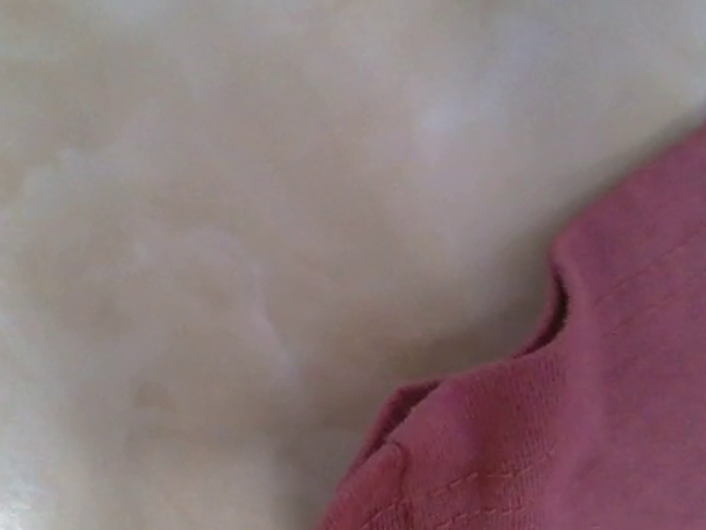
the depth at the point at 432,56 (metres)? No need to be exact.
0.11 m, roughly.
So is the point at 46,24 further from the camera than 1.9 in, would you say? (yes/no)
yes
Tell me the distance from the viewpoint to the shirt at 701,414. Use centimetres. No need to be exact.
Around 12 cm.
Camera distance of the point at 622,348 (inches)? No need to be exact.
Somewhere near 5 in.
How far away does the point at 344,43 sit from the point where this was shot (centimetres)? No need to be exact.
Depth: 11 cm.
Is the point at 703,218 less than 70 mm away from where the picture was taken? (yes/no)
no
